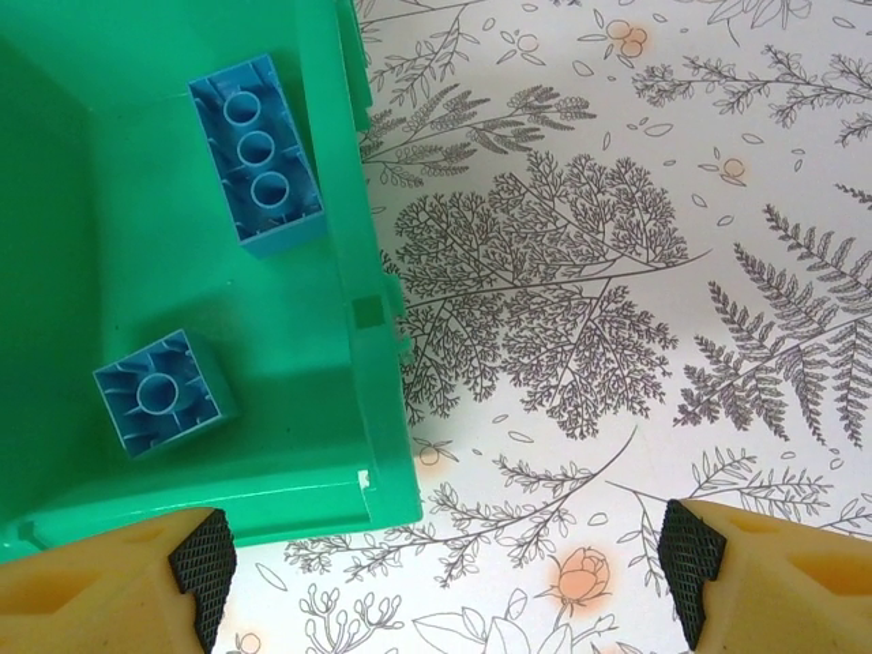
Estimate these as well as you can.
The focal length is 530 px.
- Say whether the green rectangular plastic bin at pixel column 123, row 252 is left of the gripper. Yes or no?
- yes
- How far does the camera sit from the green rectangular plastic bin (inches)? Round it. Spell it out.
- eight inches
- Identify whether the end effector should move up or down in the wrist image to point at the green rectangular plastic bin.
- up
